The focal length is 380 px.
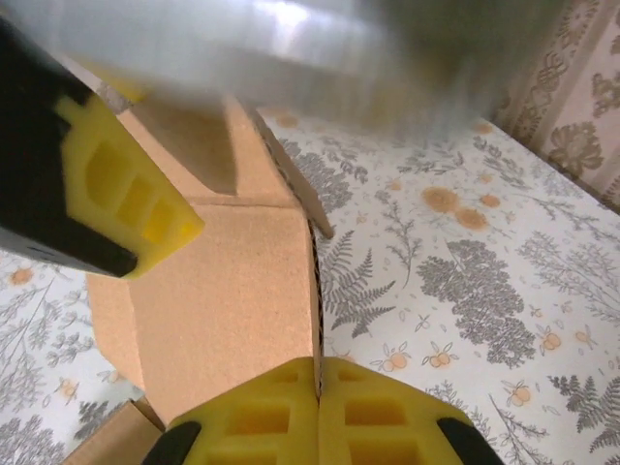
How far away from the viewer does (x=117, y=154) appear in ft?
0.234

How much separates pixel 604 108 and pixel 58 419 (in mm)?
586

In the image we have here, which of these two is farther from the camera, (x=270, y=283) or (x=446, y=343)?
(x=446, y=343)

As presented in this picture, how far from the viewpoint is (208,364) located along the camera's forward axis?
16.7cm

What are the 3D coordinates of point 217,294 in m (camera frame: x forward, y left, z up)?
(0.148, 0.037, -0.024)

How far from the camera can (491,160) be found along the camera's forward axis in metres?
0.467

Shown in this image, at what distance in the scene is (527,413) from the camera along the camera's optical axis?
279 mm

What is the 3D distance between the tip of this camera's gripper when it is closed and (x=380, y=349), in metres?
0.238

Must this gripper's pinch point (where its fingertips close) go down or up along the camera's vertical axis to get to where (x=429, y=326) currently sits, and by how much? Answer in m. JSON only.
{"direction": "down", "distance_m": 0.046}

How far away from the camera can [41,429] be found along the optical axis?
0.284m

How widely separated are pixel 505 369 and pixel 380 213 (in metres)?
0.192

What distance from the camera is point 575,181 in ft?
1.485

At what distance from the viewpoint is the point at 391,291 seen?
0.351 m

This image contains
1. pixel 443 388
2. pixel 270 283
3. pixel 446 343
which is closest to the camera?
pixel 270 283

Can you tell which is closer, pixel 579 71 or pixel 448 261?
pixel 448 261

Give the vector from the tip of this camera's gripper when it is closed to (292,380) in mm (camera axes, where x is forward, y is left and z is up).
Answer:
(-13, 6, 4)

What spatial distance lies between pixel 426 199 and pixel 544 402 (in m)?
0.225

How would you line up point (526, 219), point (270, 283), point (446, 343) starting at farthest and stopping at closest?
point (526, 219)
point (446, 343)
point (270, 283)

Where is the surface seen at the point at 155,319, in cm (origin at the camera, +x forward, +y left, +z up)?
(19.4, 8.1, -4.5)

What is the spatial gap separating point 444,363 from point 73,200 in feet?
1.000

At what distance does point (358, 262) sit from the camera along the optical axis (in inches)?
14.73

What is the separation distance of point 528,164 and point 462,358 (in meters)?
0.280

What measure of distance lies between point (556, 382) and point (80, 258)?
34.3 centimetres

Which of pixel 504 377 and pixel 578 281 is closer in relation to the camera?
pixel 504 377

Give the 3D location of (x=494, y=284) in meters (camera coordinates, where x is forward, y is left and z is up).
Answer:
(0.352, -0.170, -0.049)

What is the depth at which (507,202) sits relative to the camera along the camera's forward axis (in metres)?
0.420

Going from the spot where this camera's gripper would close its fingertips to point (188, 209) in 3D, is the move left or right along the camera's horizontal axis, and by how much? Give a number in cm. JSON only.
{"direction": "left", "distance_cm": 3.5}
